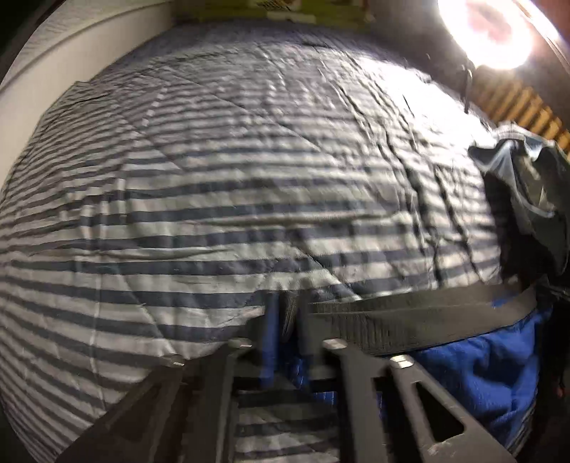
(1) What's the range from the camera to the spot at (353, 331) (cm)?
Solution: 11.9 centimetres
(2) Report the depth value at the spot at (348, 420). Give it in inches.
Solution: 1.8 inches
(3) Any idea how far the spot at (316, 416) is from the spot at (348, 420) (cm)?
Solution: 7.8 centimetres
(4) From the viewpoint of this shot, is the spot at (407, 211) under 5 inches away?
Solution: No
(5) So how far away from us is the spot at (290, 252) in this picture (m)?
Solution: 0.144 metres
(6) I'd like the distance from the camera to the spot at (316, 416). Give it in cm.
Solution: 10.1 centimetres
